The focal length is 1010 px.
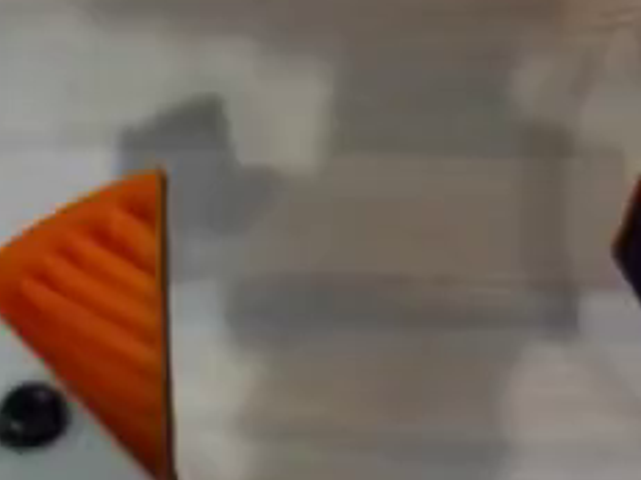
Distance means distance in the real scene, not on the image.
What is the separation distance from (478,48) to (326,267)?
0.098m

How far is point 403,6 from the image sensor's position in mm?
378

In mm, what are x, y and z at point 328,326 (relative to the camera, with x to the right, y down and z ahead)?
(2, 33, 394)

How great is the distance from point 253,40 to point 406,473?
0.577 ft

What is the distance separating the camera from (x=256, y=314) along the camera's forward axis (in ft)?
1.285

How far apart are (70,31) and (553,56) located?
0.178 metres

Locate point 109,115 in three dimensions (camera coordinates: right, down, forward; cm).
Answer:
(-8.0, -4.7, 37.6)

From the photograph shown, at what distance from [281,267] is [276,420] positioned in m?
0.060

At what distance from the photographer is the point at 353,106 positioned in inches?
15.04

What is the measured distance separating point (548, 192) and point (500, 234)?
0.023 m

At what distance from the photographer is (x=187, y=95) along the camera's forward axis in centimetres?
37.7

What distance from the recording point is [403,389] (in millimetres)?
400

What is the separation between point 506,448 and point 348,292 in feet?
0.276

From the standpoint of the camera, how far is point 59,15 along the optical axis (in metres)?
0.370

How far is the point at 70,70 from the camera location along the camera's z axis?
37.3cm

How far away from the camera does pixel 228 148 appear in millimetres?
381

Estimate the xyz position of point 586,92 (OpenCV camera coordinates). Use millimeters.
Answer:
(95, -54, 387)

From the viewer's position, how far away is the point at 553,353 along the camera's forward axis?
1.316 ft
